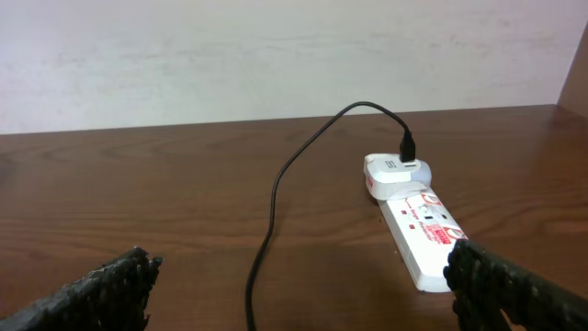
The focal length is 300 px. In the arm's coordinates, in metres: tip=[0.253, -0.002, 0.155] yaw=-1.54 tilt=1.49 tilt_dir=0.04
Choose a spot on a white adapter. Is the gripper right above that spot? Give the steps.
White adapter: at (425, 230)
Going straight down, the gripper lands: below the picture
Offset right in the picture ≈ 0.125 m
Offset up in the picture ≈ 0.159 m
Picture right, in the arm's axes = (cos(yaw), sin(yaw)) = (cos(-1.54), sin(-1.54)) = (0.031, -1.000)
Picture up, in the arm's axes = (-sin(yaw), cos(yaw)) = (1.000, 0.031)
Move = offset right · picture right + offset up · picture up = 0.125 · (0.031, -1.000) + 0.159 · (1.000, 0.031) = (0.163, -0.120) m
Target = tip + move = (0.253, -0.002) + (0.163, -0.120) = (0.416, -0.122) m
Distance to move = √(0.163² + (-0.120)²) = 0.202 m
Lined up (within 0.02 m)? 0.202 ≥ 0.02, so no
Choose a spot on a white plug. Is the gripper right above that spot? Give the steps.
White plug: at (397, 179)
Going straight down, the gripper lands: below the picture
Offset right in the picture ≈ 0.110 m
Offset up in the picture ≈ 0.214 m
Picture right, in the arm's axes = (cos(yaw), sin(yaw)) = (cos(-1.54), sin(-1.54)) = (0.031, -1.000)
Picture up, in the arm's axes = (-sin(yaw), cos(yaw)) = (1.000, 0.031)
Move = offset right · picture right + offset up · picture up = 0.110 · (0.031, -1.000) + 0.214 · (1.000, 0.031) = (0.217, -0.103) m
Target = tip + move = (0.253, -0.002) + (0.217, -0.103) = (0.470, -0.105) m
Distance to move = √(0.217² + (-0.103)²) = 0.240 m
Lined up (within 0.02 m)? 0.240 ≥ 0.02, so no
